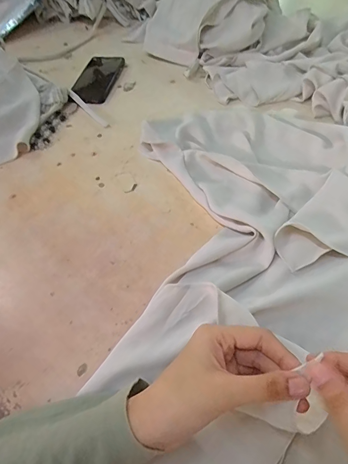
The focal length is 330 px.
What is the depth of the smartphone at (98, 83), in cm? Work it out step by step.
Opposite edges: (117, 56), (86, 104)
Real size parallel to the image plane ≈ 11.5 cm
Size in the image = sqrt((117 - 86)^2 + (104 - 56)^2) = 57 px
Distance from the camera = focal length * real size / size in the image = 330 * 11.5 / 57 = 66.6 cm
